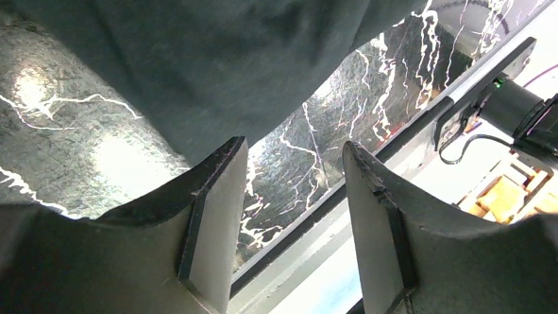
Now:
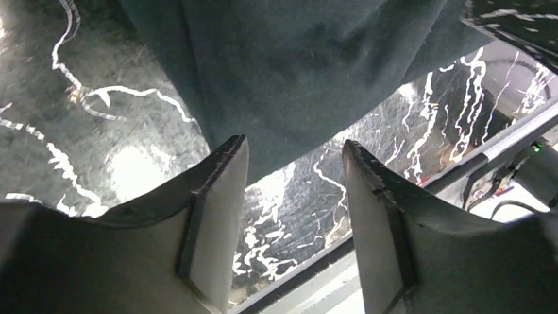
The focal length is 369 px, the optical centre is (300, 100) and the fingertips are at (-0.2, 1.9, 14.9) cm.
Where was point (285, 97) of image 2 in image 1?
[230, 84]
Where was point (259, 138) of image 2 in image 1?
[213, 129]
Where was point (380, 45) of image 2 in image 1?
[320, 17]
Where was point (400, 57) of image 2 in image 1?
[344, 25]
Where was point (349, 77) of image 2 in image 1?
[292, 53]
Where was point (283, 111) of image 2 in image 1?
[232, 97]
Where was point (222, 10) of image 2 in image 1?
[143, 9]
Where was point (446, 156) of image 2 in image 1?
[411, 105]
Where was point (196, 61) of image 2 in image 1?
[129, 63]
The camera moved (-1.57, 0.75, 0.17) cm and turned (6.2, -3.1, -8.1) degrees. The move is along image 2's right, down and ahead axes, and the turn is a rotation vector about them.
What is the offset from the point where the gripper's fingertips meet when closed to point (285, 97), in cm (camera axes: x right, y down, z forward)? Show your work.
In image 1: (230, 84)
Lens distortion: small
Corrected for the turn = (230, 84) rotated by (-6.2, 3.1, 8.1) degrees = (251, 116)
Shift in x = 251 − 285 = -34 px
Pixels from centre = 251 − 300 = -49 px
Depth = (focal length × move right − pixels from centre × move ahead) ÷ shift = (369 × (-1.57) − (-49) × 0.17) ÷ (-34) = (-579.33 − (-8.33)) ÷ (-34) = -571 ÷ (-34) = 16.8 cm
Right of the camera = (x − centre x) × depth ÷ focal length = (285 − 300) × 16.8 ÷ 369 = -0.7 cm
Down from the camera = (y − centre y) × depth ÷ focal length = (97 − 100) × 16.8 ÷ 369 = -0.1 cm
Offset = (right, down, depth) − fingertips = (-0.7, -0.1, 16.8) − (-0.2, 1.9, 14.9) = (-0.5, -2.0, 1.9) cm
Between the fingers? no
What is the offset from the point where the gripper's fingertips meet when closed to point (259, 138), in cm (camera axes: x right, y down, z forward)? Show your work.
In image 1: (213, 129)
Lens distortion: small
Corrected for the turn = (213, 129) rotated by (-6.2, 3.1, 8.1) degrees = (227, 158)
Shift in x = 227 − 259 = -32 px
Pixels from centre = 227 − 300 = -73 px
Depth = (focal length × move right − pixels from centre × move ahead) ÷ shift = (369 × (-1.57) − (-73) × 0.17) ÷ (-32) = (-579.33 − (-12.41)) ÷ (-32) = -566.92 ÷ (-32) = 17.7 cm
Right of the camera = (x − centre x) × depth ÷ focal length = (259 − 300) × 17.7 ÷ 369 = -2.0 cm
Down from the camera = (y − centre y) × depth ÷ focal length = (138 − 100) × 17.7 ÷ 369 = 1.8 cm
Offset = (right, down, depth) − fingertips = (-2.0, 1.8, 17.7) − (-0.2, 1.9, 14.9) = (-1.8, -0.1, 2.8) cm
Between the fingers? no
